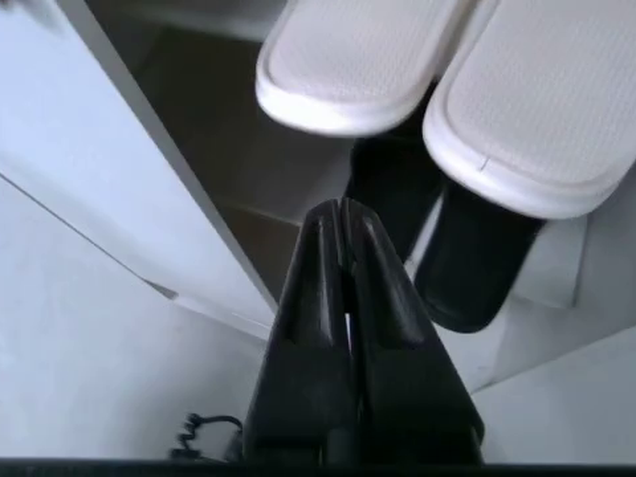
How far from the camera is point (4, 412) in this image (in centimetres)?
80.6

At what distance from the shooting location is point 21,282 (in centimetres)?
90.9

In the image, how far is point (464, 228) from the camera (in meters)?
0.396

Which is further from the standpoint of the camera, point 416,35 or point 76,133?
point 76,133

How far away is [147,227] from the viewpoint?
404 mm

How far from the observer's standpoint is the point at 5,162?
0.397 metres

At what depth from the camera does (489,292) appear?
1.214 feet

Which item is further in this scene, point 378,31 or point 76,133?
point 76,133

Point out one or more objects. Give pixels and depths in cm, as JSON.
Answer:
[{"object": "white slippers", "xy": [471, 73], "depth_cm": 16.5}, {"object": "black slippers", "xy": [477, 259], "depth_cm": 38.3}]

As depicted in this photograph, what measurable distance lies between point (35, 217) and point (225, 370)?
0.582m

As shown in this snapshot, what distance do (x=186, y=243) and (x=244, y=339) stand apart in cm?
43.5

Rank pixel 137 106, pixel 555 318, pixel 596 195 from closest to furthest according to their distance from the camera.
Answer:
pixel 596 195 → pixel 137 106 → pixel 555 318

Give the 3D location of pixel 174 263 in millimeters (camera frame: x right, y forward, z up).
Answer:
(-164, 496, -28)

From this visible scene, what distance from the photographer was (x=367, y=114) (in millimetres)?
168

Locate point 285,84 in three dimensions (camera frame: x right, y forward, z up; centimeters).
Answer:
(-1.3, 17.4, 6.2)

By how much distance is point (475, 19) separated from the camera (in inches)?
7.17

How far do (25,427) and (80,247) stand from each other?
35.5 centimetres

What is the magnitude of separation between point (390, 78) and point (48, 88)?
0.186 meters
